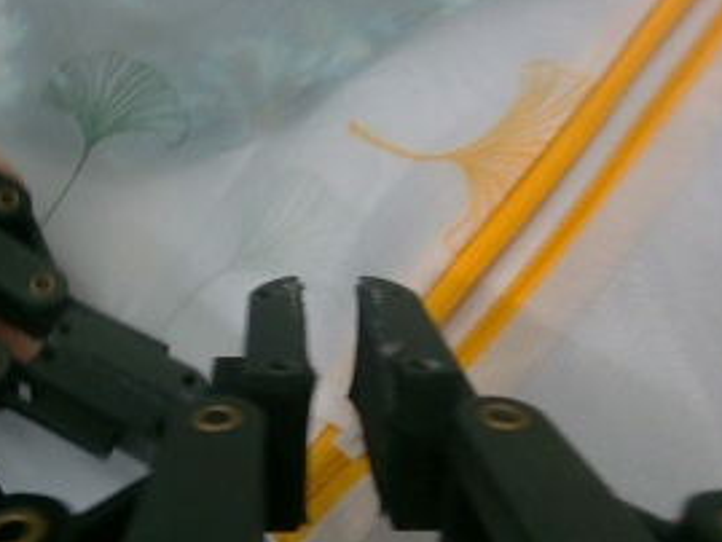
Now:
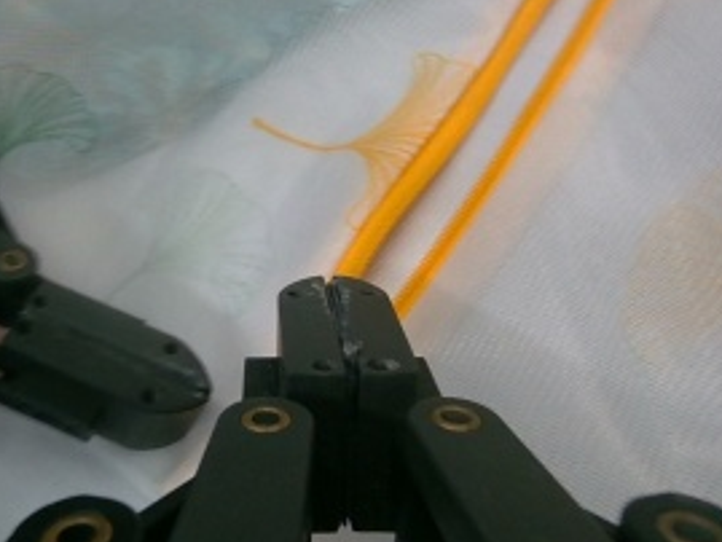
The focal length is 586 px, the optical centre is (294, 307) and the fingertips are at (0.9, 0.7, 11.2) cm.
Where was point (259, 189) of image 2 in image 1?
[351, 194]
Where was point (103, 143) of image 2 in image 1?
[193, 136]
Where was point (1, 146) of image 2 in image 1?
[92, 134]
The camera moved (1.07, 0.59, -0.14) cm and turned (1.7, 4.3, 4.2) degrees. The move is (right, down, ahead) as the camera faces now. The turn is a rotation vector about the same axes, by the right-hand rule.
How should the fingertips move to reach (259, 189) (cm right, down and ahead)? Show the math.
In image 1: (351, 194)
Lens distortion: small
Without the rotation = (351, 194) rotated by (-1.7, -4.3, -4.2) degrees = (299, 210)
Parallax in x = 299 - 259 = 40 px
Pixels from centre = 299 - 294 = 5 px
Depth = (focal length * move right - pixels from centre * move ahead) / parallax = (586 * 1.07 - 5 * (-0.14)) / 40 = (627.02 - (-0.7)) / 40 = 627.72 / 40 = 15.7 cm
Right of the camera = (x - centre x) * depth / focal length = (259 - 294) * 15.7 / 586 = -0.9 cm
Down from the camera = (y - centre y) * depth / focal length = (189 - 307) * 15.7 / 586 = -3.2 cm
From the fingertips = (right, down, depth) - fingertips = (-0.9, -3.2, 15.7) - (0.9, 0.7, 11.2) = (-1.8, -3.9, 4.5) cm
If I closed now, would that point be between the fingertips? no
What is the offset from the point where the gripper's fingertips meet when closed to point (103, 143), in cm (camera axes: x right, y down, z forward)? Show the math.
In image 1: (193, 136)
Lens distortion: small
Without the rotation = (193, 136) rotated by (-1.7, -4.3, -4.2) degrees = (136, 162)
Parallax in x = 136 - 103 = 33 px
Pixels from centre = 136 - 294 = -158 px
Depth = (focal length * move right - pixels from centre * move ahead) / parallax = (586 * 1.07 - (-158) * (-0.14)) / 33 = (627.02 - 22.12) / 33 = 604.9 / 33 = 18.3 cm
Right of the camera = (x - centre x) * depth / focal length = (103 - 294) * 18.3 / 586 = -6.0 cm
Down from the camera = (y - centre y) * depth / focal length = (143 - 307) * 18.3 / 586 = -5.1 cm
From the fingertips = (right, down, depth) - fingertips = (-6.0, -5.1, 18.3) - (0.9, 0.7, 11.2) = (-6.9, -5.8, 7.1) cm
If I closed now, would that point be between the fingertips? no
